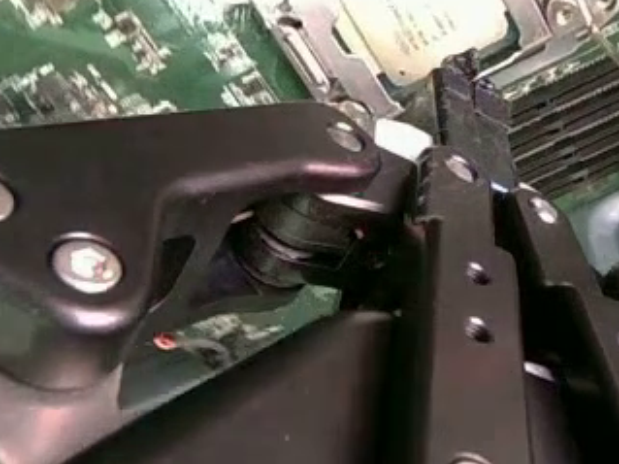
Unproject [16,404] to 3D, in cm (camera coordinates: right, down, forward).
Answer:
(-2.5, 1.5, 7.1)

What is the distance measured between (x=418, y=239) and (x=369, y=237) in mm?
15

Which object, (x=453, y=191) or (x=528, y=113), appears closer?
(x=453, y=191)

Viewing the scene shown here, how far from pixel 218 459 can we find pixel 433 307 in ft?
0.096

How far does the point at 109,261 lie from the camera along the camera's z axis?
2.95 inches

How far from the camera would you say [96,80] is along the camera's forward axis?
9.49 inches

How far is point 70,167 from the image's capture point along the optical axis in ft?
0.273

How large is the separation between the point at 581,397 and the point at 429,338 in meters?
0.022

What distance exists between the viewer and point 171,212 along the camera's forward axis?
8.8 cm

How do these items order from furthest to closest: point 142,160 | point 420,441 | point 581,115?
point 581,115 > point 142,160 > point 420,441

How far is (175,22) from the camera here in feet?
0.744

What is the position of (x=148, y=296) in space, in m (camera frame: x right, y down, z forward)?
(-0.015, 0.006, 0.075)

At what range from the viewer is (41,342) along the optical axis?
0.070 meters

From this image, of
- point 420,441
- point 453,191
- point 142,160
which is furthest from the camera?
point 453,191

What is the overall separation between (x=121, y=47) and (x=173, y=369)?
0.434 ft

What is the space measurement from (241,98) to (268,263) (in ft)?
0.450

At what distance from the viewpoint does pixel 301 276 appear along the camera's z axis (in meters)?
0.112

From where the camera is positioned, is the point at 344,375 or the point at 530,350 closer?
the point at 344,375

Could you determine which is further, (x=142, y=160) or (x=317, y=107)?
(x=317, y=107)

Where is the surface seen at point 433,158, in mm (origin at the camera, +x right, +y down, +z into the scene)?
(20, -12, 120)

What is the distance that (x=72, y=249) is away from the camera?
2.93 inches

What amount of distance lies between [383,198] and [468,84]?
0.053m

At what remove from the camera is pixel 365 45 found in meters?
0.217
